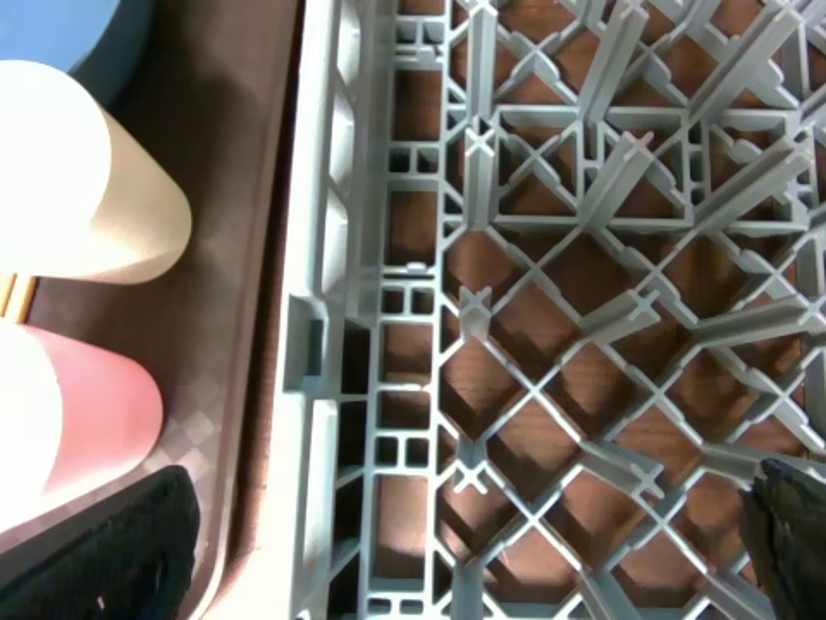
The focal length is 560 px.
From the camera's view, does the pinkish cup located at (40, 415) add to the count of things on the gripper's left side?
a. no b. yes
b
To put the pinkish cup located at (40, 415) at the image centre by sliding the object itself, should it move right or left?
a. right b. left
a
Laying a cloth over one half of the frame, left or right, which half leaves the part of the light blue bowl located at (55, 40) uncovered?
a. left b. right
b
